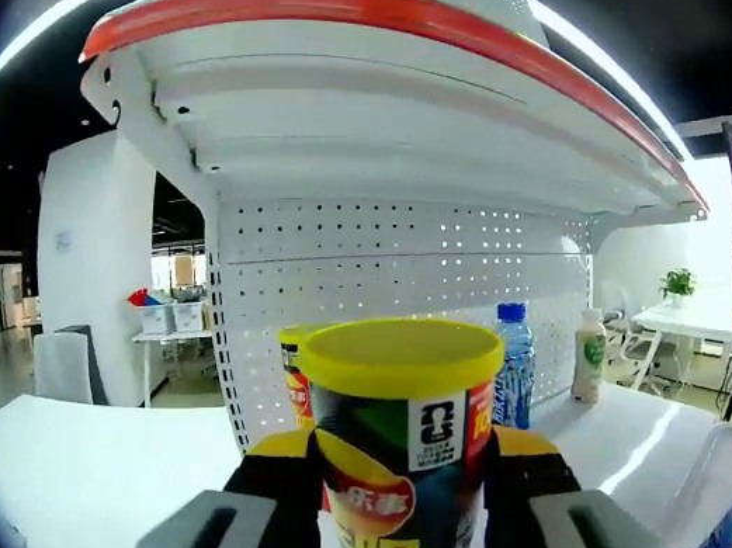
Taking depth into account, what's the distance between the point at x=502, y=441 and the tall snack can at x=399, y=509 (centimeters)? 4.1 cm.
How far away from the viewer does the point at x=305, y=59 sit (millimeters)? 111 mm.
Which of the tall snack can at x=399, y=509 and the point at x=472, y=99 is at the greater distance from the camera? The point at x=472, y=99.
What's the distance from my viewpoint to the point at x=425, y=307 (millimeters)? 400 mm.
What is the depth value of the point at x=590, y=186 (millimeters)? 295 mm.
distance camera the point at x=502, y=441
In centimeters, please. 8.0 cm.
